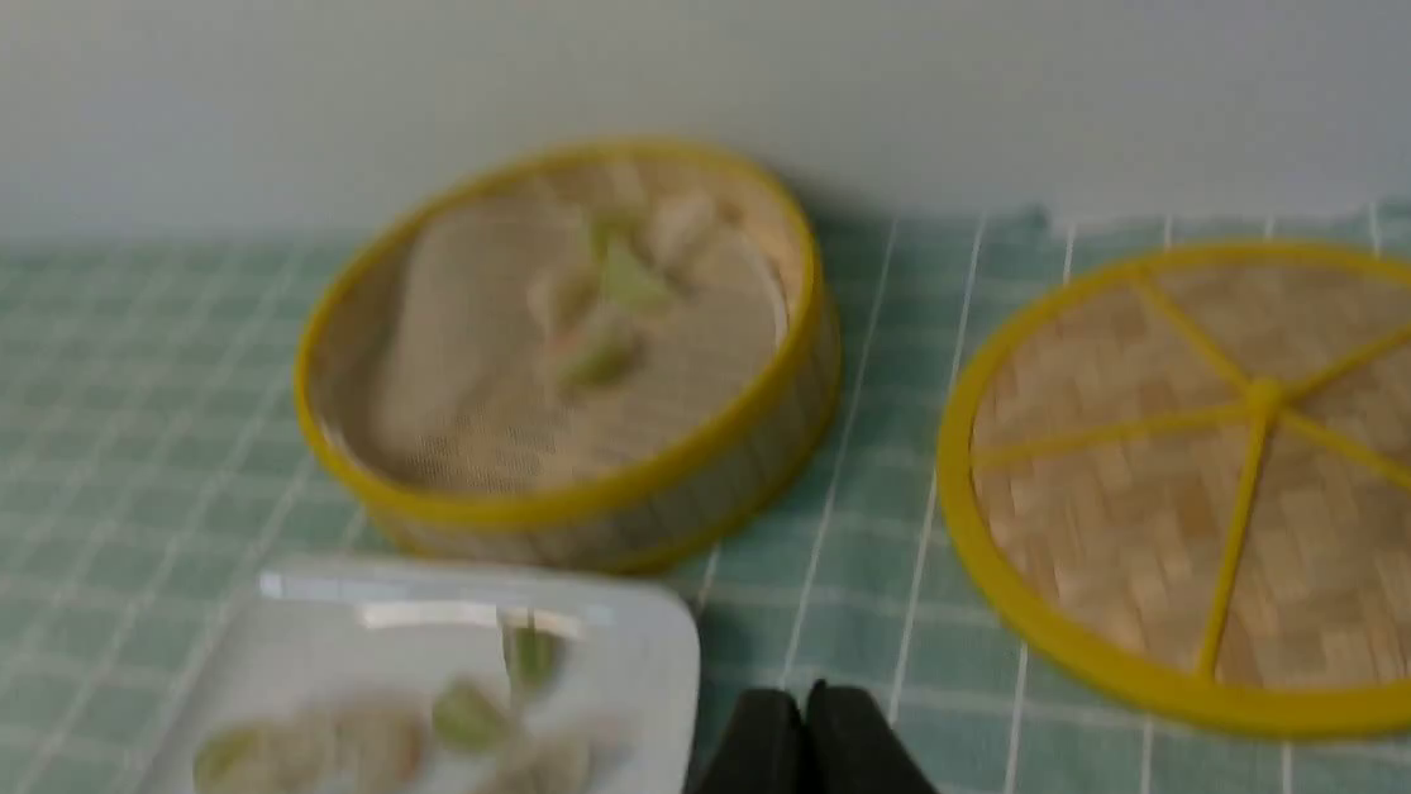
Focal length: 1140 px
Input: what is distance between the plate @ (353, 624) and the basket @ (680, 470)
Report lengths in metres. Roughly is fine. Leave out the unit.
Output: 0.18
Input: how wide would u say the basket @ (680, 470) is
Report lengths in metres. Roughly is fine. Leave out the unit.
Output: 0.25
